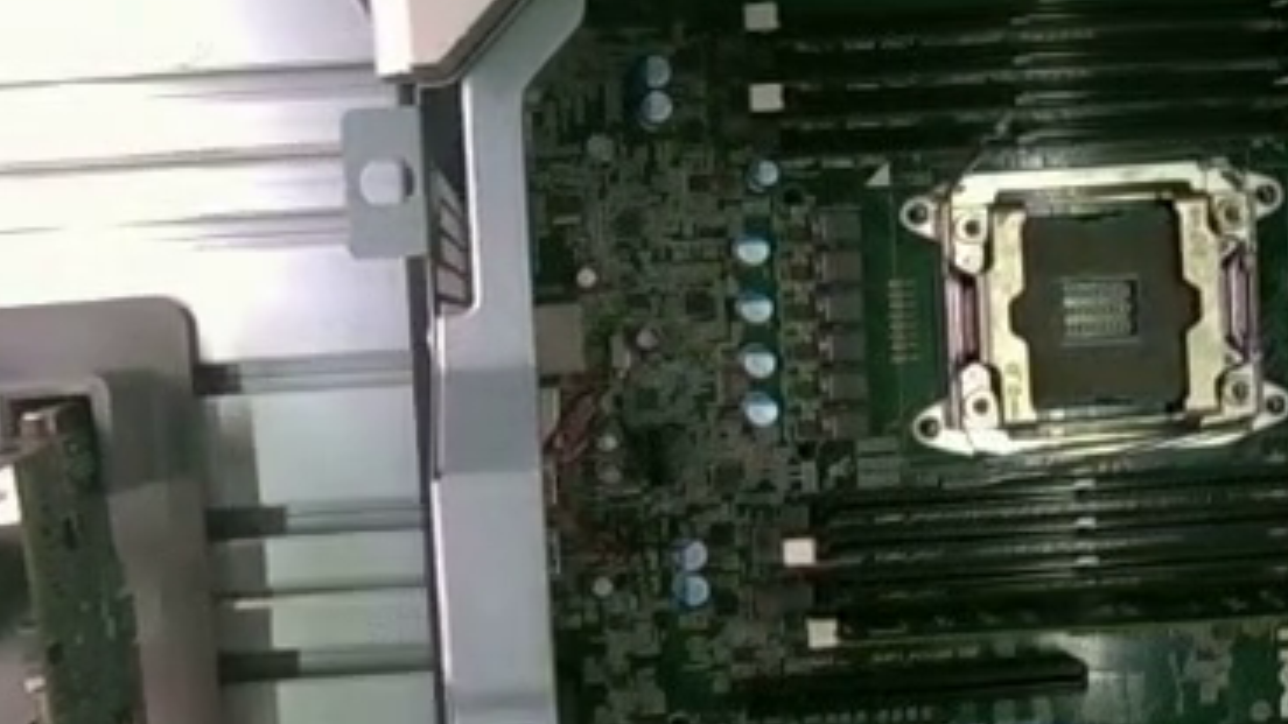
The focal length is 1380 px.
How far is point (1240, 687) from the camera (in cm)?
36.8
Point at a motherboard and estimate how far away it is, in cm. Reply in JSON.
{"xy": [1076, 372], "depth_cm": 36.0}
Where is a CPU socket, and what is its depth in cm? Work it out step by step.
Pixel: (1100, 302)
Opposite edges: (945, 319), (1253, 301)
Size in the image = sqrt((1253 - 945)^2 + (319 - 301)^2) = 309 px
Real size: about 8.2 cm
Depth = focal length * real size / size in the image = 1380 * 8.2 / 309 = 36.6 cm
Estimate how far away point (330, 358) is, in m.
0.376
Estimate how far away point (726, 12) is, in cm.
35.2
